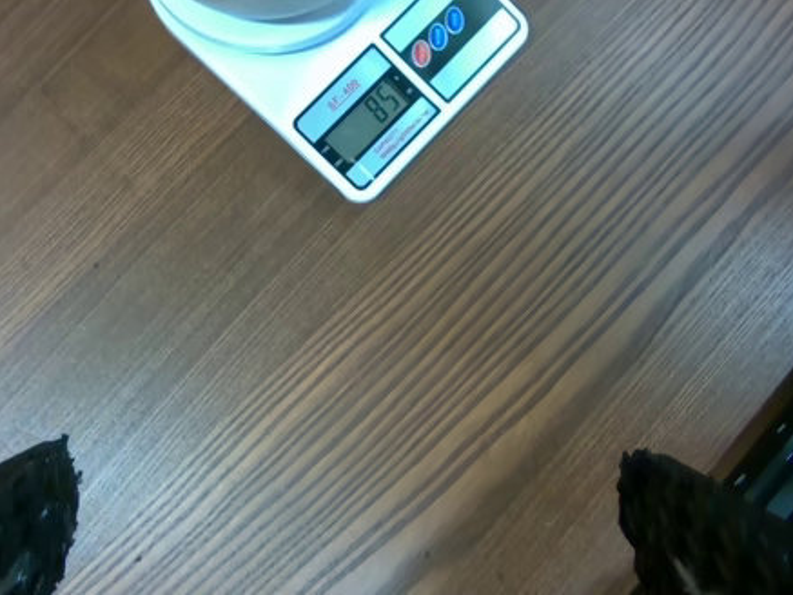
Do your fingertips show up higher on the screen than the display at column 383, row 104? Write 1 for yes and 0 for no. 0
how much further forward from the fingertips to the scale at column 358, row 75 about 11 inches
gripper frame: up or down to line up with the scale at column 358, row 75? up
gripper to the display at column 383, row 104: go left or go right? right
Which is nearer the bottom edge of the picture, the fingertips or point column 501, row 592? point column 501, row 592
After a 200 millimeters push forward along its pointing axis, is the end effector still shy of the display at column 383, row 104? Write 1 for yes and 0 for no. 1
